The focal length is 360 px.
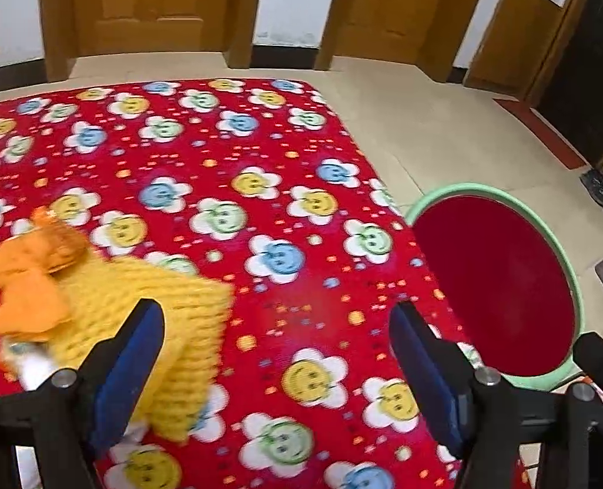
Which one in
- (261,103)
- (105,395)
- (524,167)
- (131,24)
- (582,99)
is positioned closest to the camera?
(105,395)

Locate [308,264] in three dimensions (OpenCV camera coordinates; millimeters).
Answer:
(5, 14, 251)

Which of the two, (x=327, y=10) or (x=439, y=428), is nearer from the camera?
(x=439, y=428)

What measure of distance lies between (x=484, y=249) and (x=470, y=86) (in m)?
2.278

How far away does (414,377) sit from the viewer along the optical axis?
0.094 metres

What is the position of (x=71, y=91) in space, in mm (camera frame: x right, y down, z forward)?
(-248, -160, 307)

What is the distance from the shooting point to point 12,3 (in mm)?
853

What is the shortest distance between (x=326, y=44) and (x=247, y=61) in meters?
0.421

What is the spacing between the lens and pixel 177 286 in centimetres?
16.9

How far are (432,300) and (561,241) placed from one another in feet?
4.930

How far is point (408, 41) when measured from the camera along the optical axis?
6.522ft

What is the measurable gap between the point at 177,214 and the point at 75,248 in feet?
0.344

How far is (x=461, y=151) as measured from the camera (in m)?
1.550

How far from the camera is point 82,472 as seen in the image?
0.150ft

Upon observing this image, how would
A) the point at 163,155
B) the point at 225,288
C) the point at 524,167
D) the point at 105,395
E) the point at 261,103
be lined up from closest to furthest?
the point at 105,395 < the point at 225,288 < the point at 163,155 < the point at 261,103 < the point at 524,167

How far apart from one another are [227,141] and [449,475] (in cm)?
31.5

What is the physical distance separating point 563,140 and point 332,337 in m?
2.863

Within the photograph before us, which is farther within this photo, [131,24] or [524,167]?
[524,167]

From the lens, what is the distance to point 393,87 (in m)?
1.818

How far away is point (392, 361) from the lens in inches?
8.65

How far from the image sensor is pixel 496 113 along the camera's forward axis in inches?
79.09

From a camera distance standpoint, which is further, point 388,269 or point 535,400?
point 388,269

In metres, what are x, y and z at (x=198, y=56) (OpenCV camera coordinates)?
(-0.510, -0.938, 1.587)
